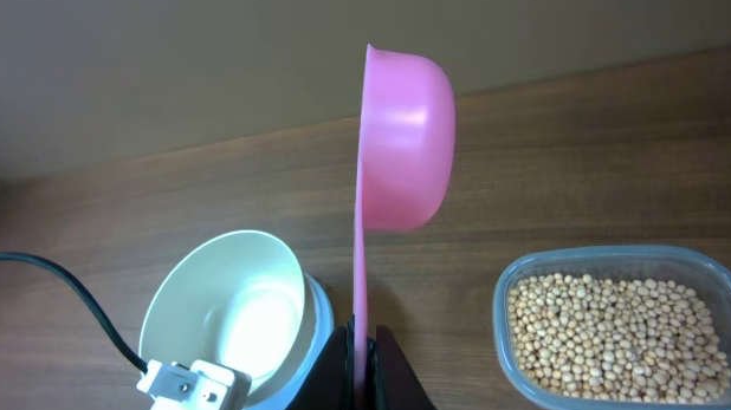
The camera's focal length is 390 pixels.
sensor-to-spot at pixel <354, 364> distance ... 0.075 m
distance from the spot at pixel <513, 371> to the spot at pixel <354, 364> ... 0.237 m
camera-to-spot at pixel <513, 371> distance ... 0.269 m
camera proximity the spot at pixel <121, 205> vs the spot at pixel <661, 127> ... the spot at pixel <661, 127>
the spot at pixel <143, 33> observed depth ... 0.502 m
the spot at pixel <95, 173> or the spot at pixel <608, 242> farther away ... the spot at pixel <95, 173>
